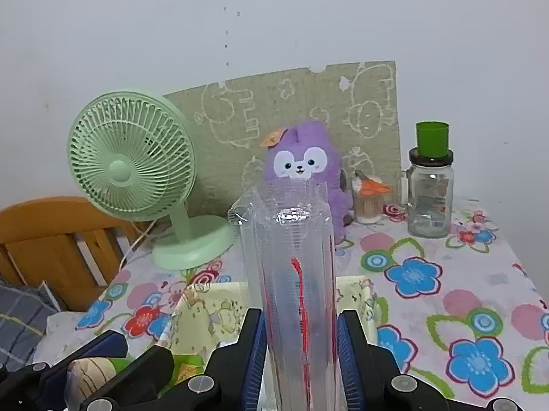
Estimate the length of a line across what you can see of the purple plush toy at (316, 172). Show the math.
Physical size ~ 17.1 cm
Edges: (280, 139), (351, 204)
Apparent size = sqrt((351 - 280)**2 + (204 - 139)**2) = 96 px
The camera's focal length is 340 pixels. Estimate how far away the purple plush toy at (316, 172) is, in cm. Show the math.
Distance from the camera = focal length * physical size / apparent size = 340 * 17.1 / 96 = 60.6 cm
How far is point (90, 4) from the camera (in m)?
0.482
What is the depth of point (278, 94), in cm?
58.2
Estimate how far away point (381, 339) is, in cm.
37.5
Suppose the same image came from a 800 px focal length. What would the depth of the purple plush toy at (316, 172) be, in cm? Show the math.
Distance from the camera = focal length * physical size / apparent size = 800 * 17.1 / 96 = 142.5 cm
